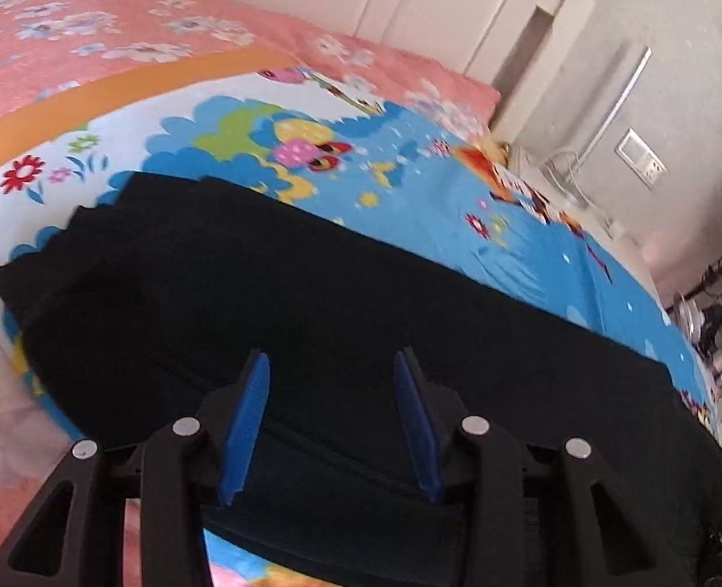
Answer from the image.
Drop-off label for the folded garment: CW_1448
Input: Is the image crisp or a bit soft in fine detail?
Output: a bit soft
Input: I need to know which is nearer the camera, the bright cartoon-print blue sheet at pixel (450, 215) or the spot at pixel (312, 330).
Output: spot at pixel (312, 330)
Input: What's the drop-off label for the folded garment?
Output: CW_1448
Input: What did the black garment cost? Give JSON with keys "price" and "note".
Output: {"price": null, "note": "can't tell from a photo"}
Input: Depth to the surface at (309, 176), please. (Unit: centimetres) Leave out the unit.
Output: 32.0
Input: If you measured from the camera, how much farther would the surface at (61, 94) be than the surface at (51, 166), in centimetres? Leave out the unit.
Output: 5.8
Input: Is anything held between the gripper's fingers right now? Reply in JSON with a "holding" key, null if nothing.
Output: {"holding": null}
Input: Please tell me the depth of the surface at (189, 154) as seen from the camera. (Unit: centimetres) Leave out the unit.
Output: 27.4
